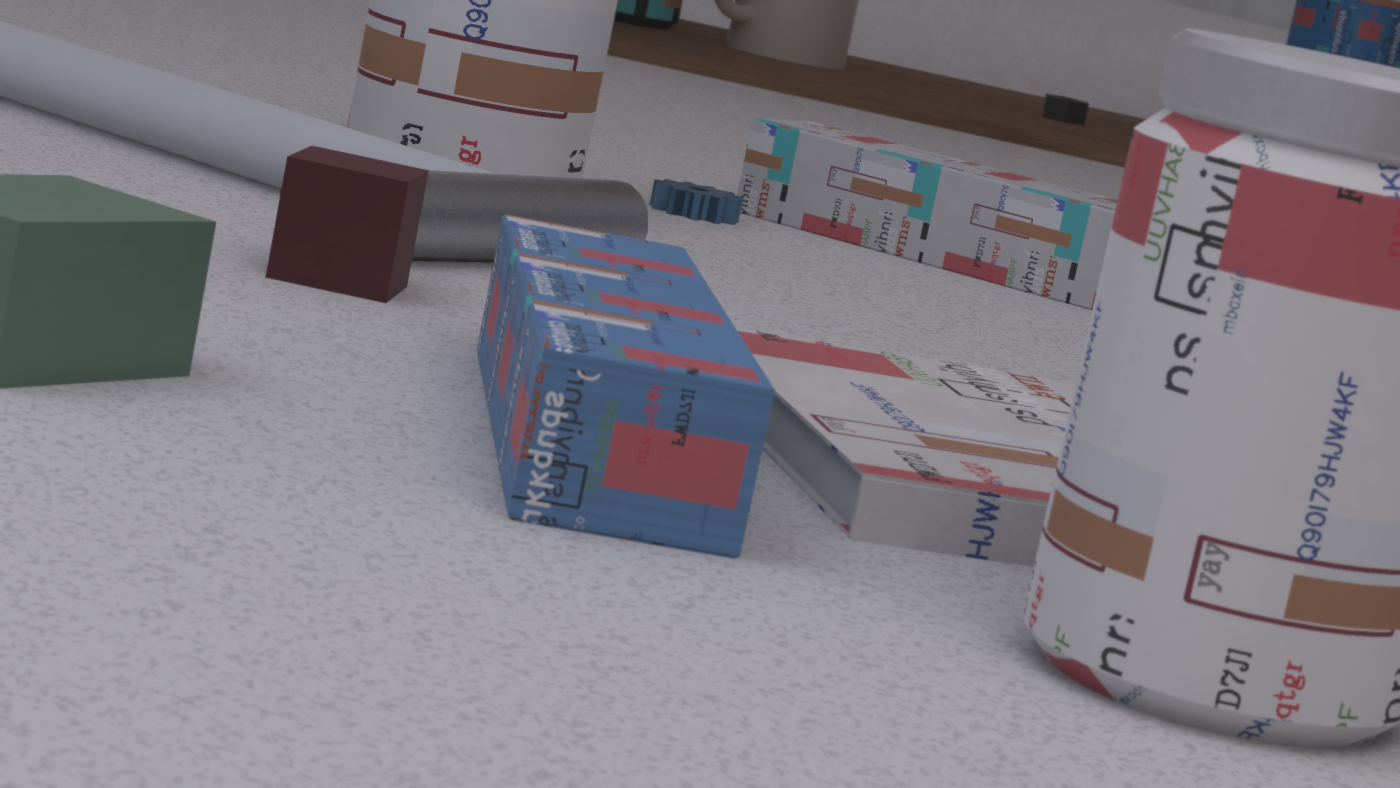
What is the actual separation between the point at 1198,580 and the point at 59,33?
87.1 cm

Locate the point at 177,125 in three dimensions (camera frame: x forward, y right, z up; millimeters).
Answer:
(1027, -171, 88)

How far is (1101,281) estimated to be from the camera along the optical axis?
59.6 cm

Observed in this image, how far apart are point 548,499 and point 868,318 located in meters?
0.384

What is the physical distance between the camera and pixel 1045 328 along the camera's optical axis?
1.060 m

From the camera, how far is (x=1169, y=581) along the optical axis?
1.875ft

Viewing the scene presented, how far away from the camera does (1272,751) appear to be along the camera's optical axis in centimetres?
57.3

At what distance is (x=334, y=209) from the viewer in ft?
2.769

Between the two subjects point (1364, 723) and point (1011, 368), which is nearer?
point (1364, 723)

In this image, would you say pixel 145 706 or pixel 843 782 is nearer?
pixel 145 706

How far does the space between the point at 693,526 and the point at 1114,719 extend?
0.103m

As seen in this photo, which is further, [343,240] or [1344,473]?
[343,240]

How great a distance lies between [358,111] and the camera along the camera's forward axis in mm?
1062

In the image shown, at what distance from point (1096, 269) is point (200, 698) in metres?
0.694

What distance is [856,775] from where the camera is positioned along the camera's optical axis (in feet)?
1.656

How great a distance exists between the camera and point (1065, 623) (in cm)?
58.8

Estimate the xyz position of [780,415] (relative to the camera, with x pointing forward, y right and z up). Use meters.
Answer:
(0.750, 0.019, -0.005)
